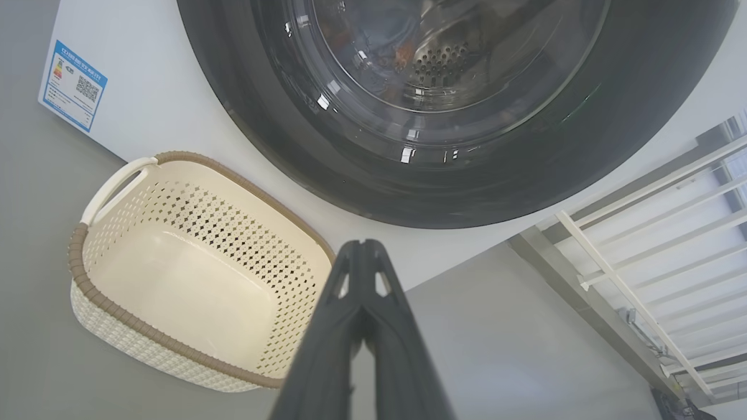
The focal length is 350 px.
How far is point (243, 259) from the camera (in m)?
0.551
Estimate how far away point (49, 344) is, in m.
0.357
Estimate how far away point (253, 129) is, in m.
0.397
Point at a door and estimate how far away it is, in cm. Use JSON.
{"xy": [667, 80], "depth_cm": 30.1}
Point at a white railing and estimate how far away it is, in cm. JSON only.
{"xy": [722, 224], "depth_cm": 138.8}
